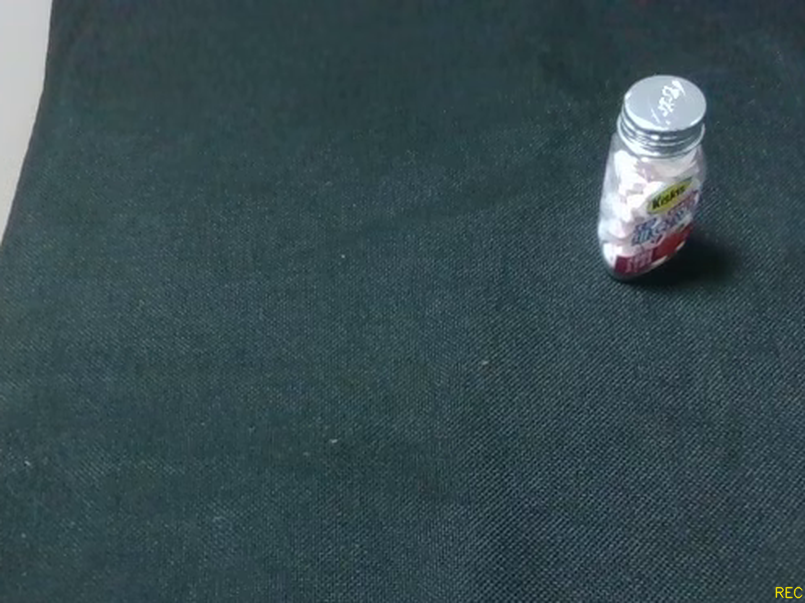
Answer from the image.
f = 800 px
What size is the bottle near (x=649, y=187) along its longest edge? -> It's about 8.6 centimeters long.
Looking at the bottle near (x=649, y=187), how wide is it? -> Close to 3.9 centimeters.
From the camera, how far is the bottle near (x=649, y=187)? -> Its depth is about 32.8 centimeters.
